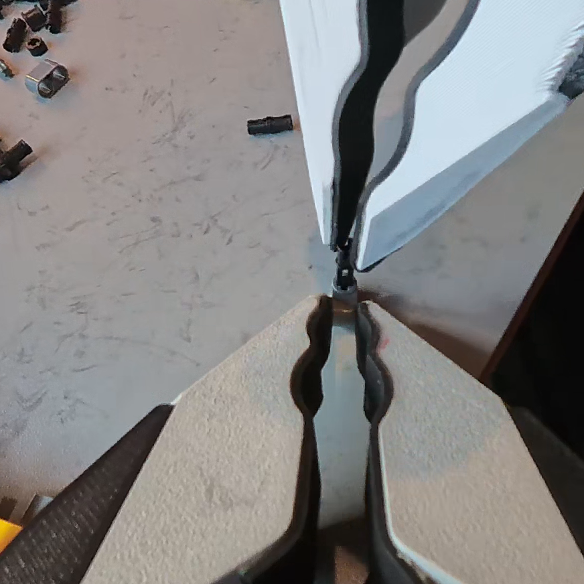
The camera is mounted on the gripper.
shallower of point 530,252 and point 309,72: point 309,72
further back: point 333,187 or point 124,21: point 124,21
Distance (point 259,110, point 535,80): 14 cm
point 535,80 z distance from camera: 9 cm
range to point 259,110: 21 cm
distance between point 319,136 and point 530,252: 8 cm
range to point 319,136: 12 cm
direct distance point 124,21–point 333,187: 18 cm
